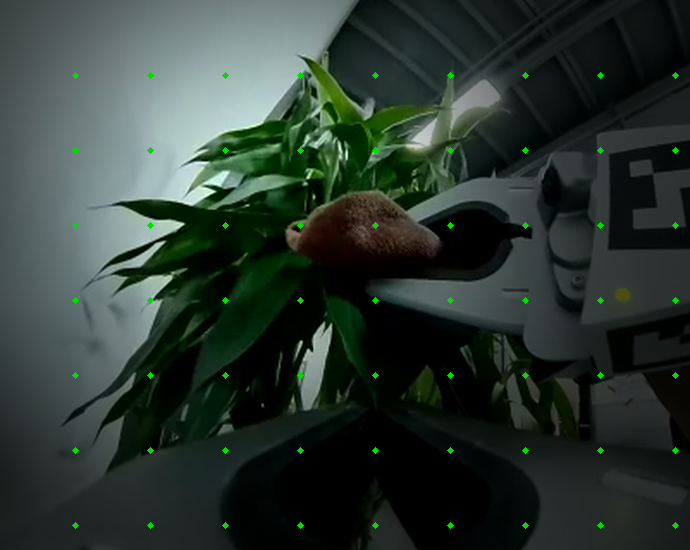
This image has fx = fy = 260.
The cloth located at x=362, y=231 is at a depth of 13.3 centimeters.
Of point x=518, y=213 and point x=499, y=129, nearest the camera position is point x=518, y=213.
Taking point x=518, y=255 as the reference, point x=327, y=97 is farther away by 15.9 centimeters.
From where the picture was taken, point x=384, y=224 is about 13.8 centimeters away.
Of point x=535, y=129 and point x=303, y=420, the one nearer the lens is point x=303, y=420.
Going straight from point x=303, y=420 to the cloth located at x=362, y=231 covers 9.2 centimeters.
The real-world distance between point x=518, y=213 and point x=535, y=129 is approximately 244.8 centimeters.
